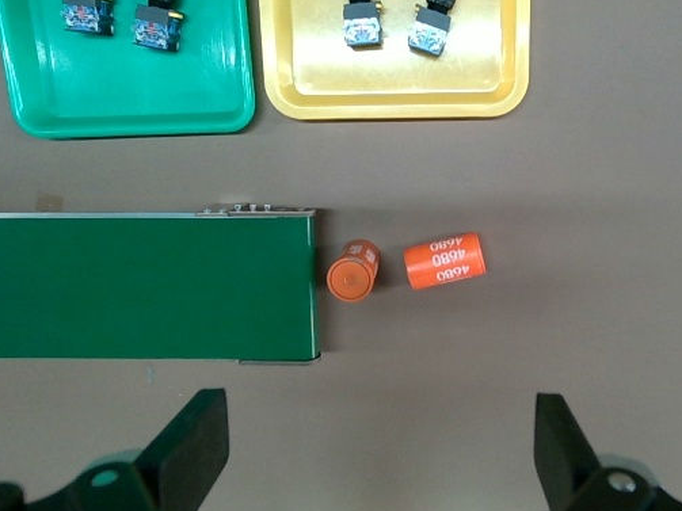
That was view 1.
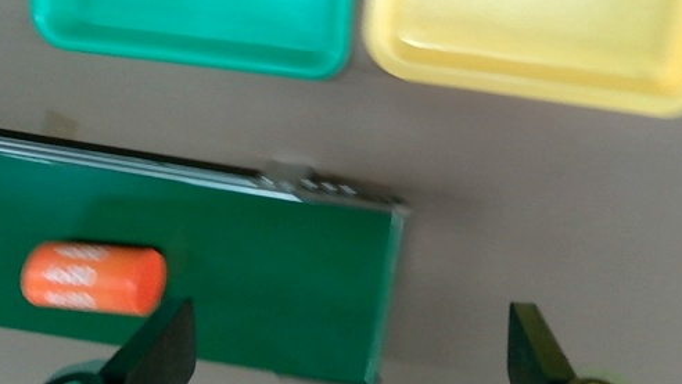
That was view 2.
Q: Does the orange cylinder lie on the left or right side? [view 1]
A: right
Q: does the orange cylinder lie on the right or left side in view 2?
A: left
